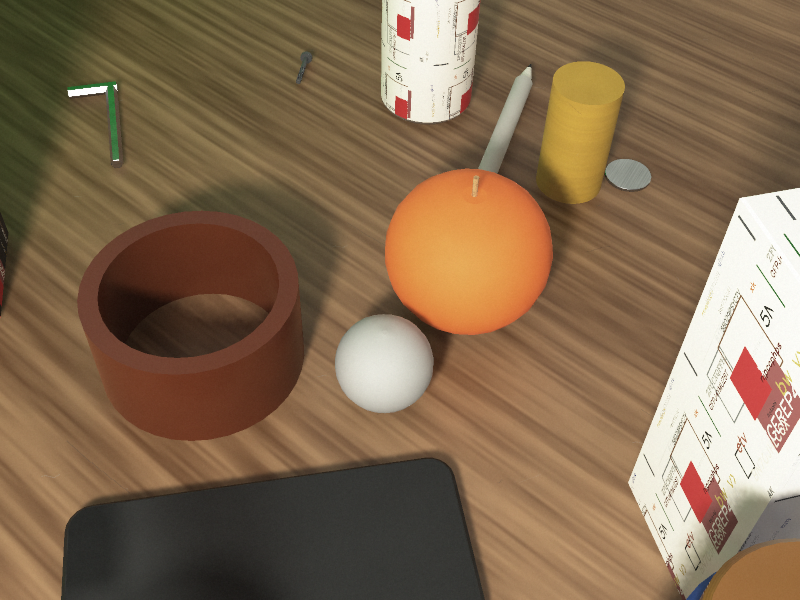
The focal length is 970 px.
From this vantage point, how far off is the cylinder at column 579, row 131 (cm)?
48.4
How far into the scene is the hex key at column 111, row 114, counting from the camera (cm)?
55.2
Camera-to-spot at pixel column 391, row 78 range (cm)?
54.4
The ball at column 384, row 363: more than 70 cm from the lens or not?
No.
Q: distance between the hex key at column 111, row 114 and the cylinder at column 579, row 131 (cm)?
26.3
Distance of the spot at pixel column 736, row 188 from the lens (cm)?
53.2
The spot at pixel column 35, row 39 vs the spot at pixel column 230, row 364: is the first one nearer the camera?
No.
